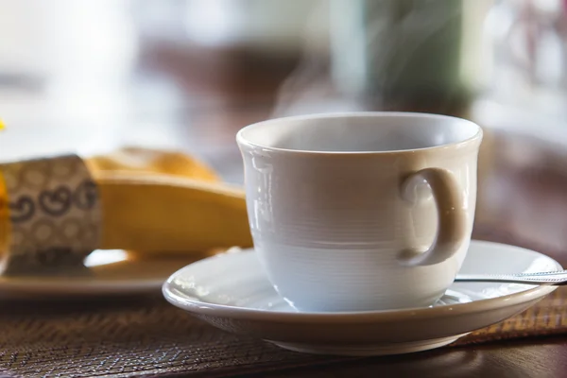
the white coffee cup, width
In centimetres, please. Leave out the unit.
8.3
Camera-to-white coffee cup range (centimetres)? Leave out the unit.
45.8
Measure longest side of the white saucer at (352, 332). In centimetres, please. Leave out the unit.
13.6
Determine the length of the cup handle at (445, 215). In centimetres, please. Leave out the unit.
3.3
